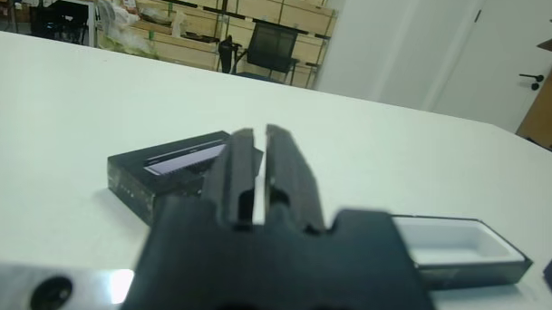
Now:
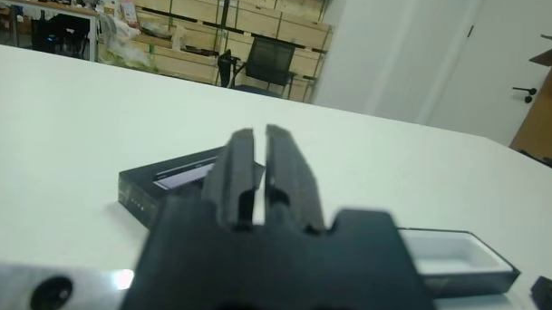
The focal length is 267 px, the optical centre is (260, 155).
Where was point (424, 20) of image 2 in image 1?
[431, 4]
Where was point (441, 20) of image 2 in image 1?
[448, 4]
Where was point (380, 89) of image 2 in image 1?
[384, 76]
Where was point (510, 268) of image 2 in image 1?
[522, 258]
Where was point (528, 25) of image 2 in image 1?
[537, 10]
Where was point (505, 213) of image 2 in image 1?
[514, 201]
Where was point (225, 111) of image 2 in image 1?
[224, 96]
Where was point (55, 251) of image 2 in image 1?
[39, 240]
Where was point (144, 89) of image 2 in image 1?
[140, 73]
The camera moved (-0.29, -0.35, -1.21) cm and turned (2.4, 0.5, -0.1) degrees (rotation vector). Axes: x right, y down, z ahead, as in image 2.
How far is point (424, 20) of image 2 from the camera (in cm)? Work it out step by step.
Match in image 1: (431, 4)
Lens distortion: small
With the camera's turn undone = (431, 4) rotated by (-2.4, -0.5, 0.1) degrees = (424, 19)
Disparity in y = 19 − 20 = -1 px, too small to triangulate
Depth ≈ 275.3 cm
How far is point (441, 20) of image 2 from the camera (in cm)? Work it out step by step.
Match in image 1: (448, 4)
Lens distortion: small
With the camera's turn undone = (448, 4) rotated by (-2.4, -0.5, 0.1) degrees = (441, 20)
Disparity in x = 441 − 441 = 0 px, too small to triangulate
Depth ≈ 274.8 cm
